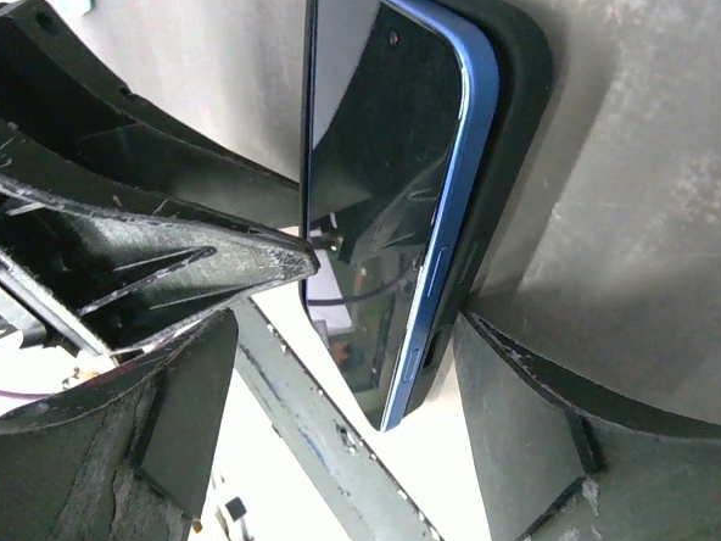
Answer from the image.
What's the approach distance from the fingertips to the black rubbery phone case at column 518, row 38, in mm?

10

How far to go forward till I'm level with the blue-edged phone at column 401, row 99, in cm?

1.7

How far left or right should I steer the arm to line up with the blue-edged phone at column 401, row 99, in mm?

right 14

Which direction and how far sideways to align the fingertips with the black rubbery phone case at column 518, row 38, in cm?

right 3.5

